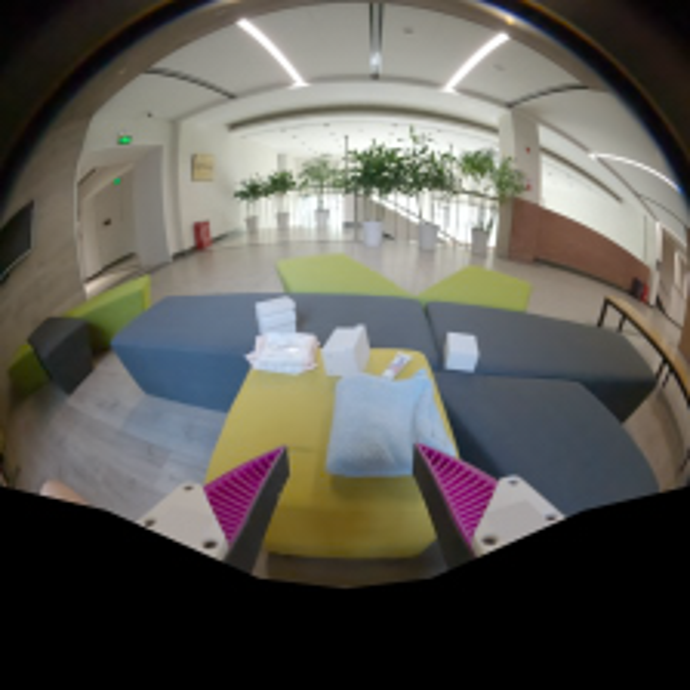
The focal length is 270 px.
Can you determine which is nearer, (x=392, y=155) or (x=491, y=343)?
(x=491, y=343)

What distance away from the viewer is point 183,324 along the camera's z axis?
92.1 centimetres

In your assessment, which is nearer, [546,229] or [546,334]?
[546,334]

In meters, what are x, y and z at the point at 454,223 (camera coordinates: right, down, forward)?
(2.092, -2.326, 4.507)

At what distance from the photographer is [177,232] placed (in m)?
4.051

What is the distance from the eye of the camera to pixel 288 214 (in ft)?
18.815

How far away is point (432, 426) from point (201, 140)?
20.951 ft

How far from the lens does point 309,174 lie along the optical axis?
5.374 metres

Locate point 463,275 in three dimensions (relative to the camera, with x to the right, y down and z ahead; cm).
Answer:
(68.6, -39.9, 142.7)

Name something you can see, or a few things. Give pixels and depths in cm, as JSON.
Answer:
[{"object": "yellow rectangular cushioned panel", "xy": [272, 432], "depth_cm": 44.6}, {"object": "dark grey upholstered platform", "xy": [186, 346], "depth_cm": 79.9}, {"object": "pale blue folded cloth towel", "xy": [374, 426], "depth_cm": 42.0}, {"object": "bench", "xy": [306, 497], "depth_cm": 34.3}]

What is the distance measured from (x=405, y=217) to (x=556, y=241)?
3080mm

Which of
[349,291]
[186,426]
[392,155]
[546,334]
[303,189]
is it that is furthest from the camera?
[303,189]

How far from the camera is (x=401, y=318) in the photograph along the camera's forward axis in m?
0.926

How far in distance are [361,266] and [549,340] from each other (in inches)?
41.37

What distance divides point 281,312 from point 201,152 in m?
5.760

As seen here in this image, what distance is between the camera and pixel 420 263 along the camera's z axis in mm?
3209

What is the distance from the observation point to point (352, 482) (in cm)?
36.6

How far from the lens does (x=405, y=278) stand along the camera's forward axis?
2682mm
